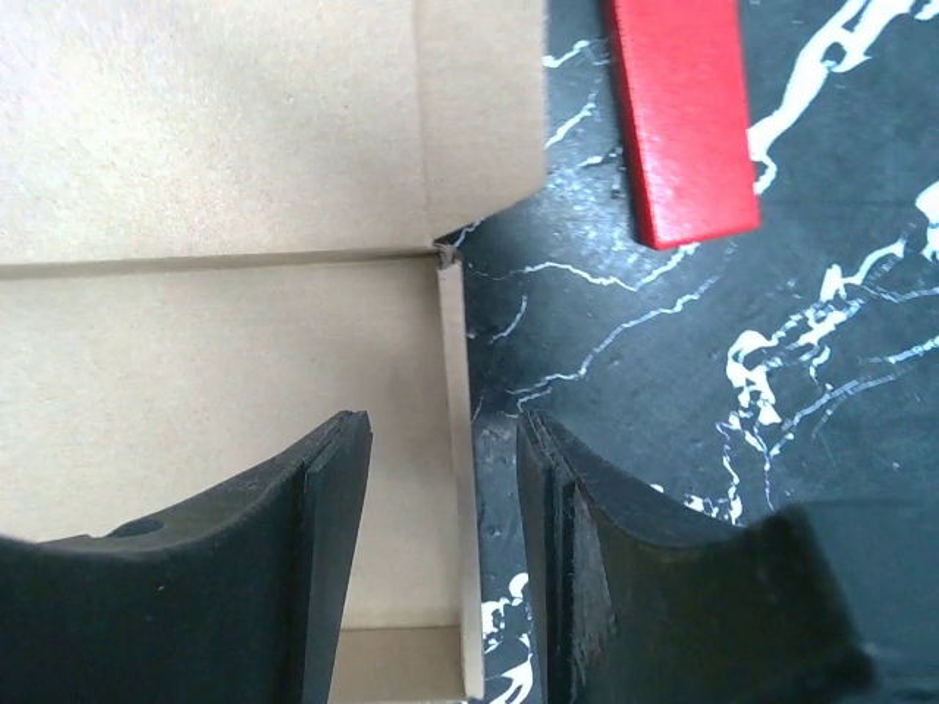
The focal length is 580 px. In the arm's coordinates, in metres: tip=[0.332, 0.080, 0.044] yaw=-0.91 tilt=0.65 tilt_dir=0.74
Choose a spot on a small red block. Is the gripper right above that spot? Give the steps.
Small red block: at (682, 119)
Where the gripper would land: (447, 389)
Gap right in the picture ≈ 0.060 m
Gap up in the picture ≈ 0.075 m
Picture right, in the arm's axes = (cos(yaw), sin(yaw)) = (cos(-0.91), sin(-0.91)) = (0.614, -0.790)
Picture up, in the arm's axes = (-sin(yaw), cos(yaw)) = (0.790, 0.614)
Move = gap right × picture right + gap up × picture up = 0.060 × (0.614, -0.790) + 0.075 × (0.790, 0.614) = (0.096, -0.001) m
Target = tip + move = (0.332, 0.080) + (0.096, -0.001) = (0.428, 0.079) m
Length of the move = √(0.096² + (-0.001)²) = 0.096 m
Lined up (within 0.02 m)? 0.096 ≥ 0.02, so no
